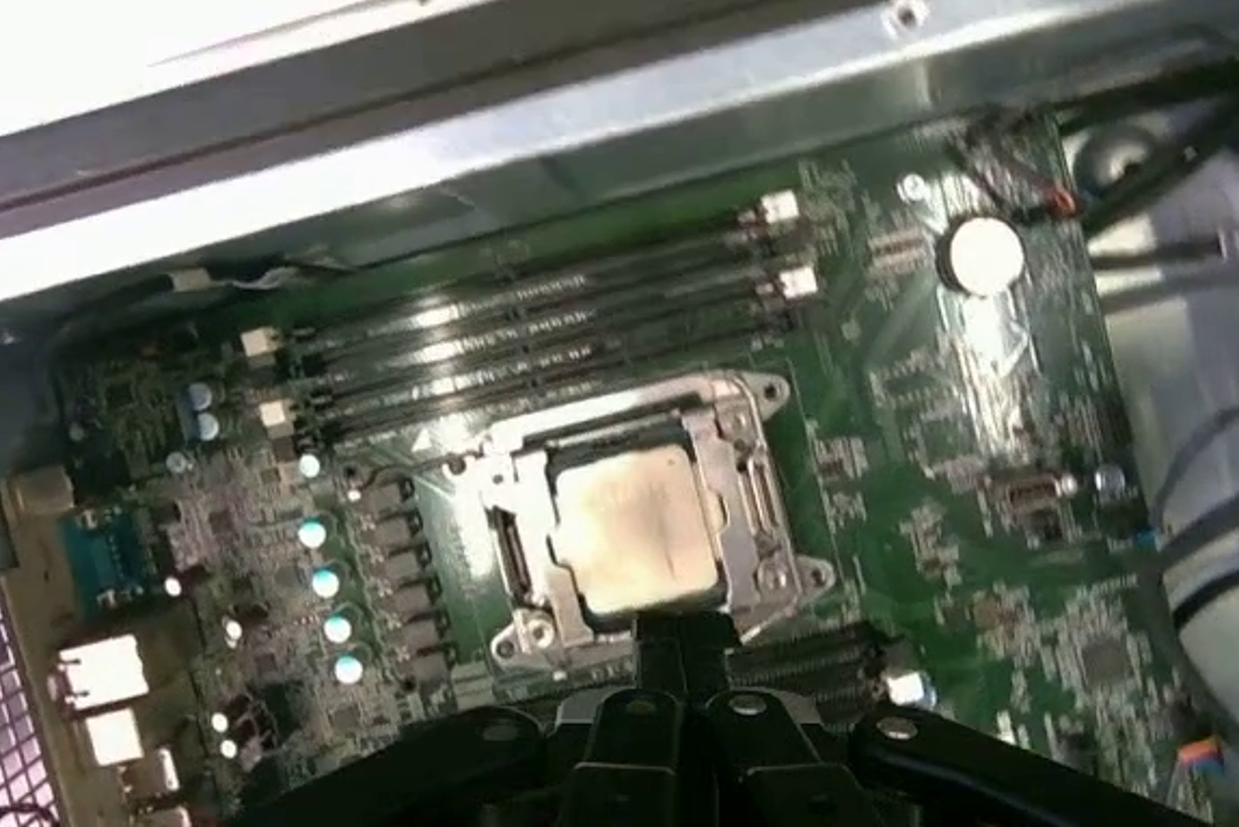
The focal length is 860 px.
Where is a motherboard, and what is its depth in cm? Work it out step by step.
Location: (795, 396)
Edge pixels: (141, 641), (1126, 444)
Span in pixels = √((1126 - 141)² + (641 - 444)²) = 1005 px
True span ≈ 28.6 cm
Distance = focal length · true span / span in pixels = 860 · 28.6 / 1005 = 24.5 cm
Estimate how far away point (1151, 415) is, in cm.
26.0
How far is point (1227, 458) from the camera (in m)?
0.259
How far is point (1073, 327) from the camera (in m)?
0.247
